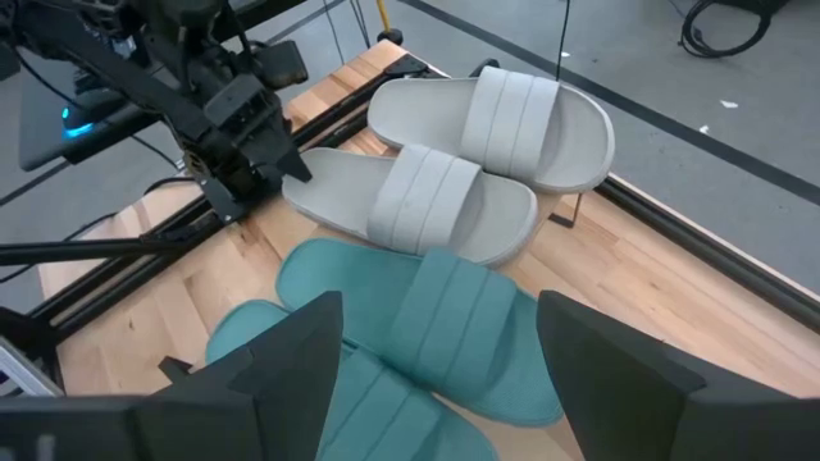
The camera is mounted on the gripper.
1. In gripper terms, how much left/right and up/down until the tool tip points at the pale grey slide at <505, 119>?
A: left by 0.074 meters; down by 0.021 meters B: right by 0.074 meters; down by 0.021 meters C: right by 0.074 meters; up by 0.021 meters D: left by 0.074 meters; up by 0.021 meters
C
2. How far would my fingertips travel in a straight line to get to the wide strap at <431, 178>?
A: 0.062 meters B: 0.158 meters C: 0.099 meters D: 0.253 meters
D
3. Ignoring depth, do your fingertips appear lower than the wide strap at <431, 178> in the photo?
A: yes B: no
A
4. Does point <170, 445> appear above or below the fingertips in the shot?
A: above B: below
B
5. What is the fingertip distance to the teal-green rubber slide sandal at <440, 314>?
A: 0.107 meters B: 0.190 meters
B
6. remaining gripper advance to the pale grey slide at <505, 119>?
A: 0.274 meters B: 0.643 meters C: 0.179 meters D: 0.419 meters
A
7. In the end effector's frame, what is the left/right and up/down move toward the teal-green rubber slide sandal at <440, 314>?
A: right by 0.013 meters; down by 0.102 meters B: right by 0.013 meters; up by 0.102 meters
A
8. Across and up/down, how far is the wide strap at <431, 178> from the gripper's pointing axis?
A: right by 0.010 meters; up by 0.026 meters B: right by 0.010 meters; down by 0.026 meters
B
